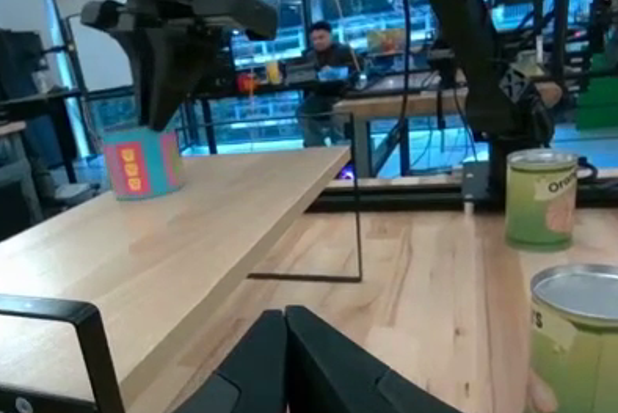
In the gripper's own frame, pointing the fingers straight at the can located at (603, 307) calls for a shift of 186 mm right and 69 mm down.
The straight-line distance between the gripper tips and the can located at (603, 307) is 245 mm.
